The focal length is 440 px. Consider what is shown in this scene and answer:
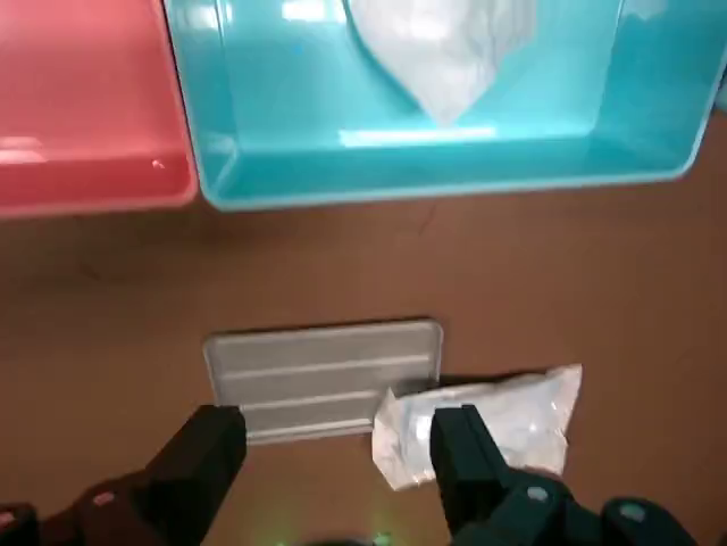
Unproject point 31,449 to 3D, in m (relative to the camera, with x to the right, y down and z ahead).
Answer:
(-0.375, 0.192, 0.487)

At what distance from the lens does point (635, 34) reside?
0.319 metres

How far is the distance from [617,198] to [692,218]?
3.24 inches

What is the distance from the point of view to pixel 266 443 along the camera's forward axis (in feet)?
1.642

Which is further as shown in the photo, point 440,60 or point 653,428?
point 653,428

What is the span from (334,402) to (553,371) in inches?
9.54

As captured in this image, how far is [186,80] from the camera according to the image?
262 mm

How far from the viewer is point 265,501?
548 mm

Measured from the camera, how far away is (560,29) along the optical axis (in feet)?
1.089

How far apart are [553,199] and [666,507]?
508 millimetres

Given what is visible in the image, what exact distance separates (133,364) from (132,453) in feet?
0.421

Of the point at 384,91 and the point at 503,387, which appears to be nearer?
the point at 384,91

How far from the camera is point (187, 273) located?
40.4 centimetres

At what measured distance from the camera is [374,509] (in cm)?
56.8

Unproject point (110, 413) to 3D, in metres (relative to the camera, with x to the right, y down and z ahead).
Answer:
(-0.277, 0.146, 0.470)

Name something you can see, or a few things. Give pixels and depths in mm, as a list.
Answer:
- blue box (285, 101): 345 mm
- ribbed grey tray (324, 370): 459 mm

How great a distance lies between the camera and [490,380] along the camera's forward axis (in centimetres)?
48.3

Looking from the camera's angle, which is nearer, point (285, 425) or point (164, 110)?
point (164, 110)
